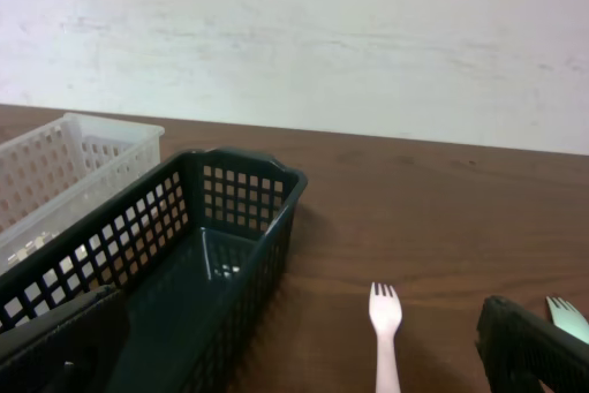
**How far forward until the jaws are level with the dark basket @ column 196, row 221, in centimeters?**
25.0 centimetres

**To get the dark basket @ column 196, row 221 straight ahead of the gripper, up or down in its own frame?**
down

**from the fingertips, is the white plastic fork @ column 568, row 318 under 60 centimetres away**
yes

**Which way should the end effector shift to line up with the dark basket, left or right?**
left

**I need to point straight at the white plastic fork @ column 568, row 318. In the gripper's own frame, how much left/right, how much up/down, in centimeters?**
21.2 centimetres to the right, then 14.8 centimetres down

